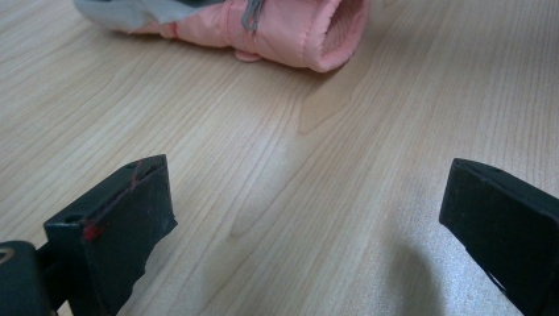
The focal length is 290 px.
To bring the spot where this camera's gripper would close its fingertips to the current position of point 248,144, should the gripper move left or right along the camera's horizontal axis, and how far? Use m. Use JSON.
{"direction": "left", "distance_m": 0.025}

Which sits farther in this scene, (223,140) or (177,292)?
(223,140)

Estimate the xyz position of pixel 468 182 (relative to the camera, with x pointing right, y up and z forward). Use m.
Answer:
(0.052, -0.007, 0.078)

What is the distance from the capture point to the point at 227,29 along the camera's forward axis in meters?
0.16

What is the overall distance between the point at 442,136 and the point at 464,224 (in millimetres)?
65

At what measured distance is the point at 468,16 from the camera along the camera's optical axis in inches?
7.30

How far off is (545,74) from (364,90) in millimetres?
94

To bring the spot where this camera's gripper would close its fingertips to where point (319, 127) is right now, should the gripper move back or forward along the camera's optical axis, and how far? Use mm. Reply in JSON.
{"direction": "forward", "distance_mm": 30}

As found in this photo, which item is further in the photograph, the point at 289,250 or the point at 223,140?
the point at 223,140

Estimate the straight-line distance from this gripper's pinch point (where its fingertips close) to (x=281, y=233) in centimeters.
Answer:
2.4

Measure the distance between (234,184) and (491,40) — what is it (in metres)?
0.17

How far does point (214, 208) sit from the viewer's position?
12.2cm

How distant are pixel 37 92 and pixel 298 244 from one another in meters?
0.19

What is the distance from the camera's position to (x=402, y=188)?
0.12 meters

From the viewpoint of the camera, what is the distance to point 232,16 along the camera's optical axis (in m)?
0.16

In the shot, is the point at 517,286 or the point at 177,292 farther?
the point at 177,292

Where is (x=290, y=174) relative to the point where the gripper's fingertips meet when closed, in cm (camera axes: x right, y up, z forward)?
(-0.5, 0.0, 1.5)

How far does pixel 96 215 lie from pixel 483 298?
117 mm

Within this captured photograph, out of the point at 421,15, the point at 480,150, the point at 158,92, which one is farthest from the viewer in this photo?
the point at 421,15

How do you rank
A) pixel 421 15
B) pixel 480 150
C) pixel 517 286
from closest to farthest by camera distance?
pixel 517 286 → pixel 480 150 → pixel 421 15

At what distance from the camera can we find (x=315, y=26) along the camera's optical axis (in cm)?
13.9

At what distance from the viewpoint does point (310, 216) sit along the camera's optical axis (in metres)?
0.12

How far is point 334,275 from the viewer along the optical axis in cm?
10.3

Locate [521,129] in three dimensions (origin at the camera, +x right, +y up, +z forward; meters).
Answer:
(0.112, 0.013, 0.131)

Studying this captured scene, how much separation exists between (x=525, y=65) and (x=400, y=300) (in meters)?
0.15

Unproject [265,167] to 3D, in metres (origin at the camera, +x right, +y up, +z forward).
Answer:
(-0.006, -0.004, 0.132)

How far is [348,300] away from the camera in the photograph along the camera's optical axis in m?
0.10
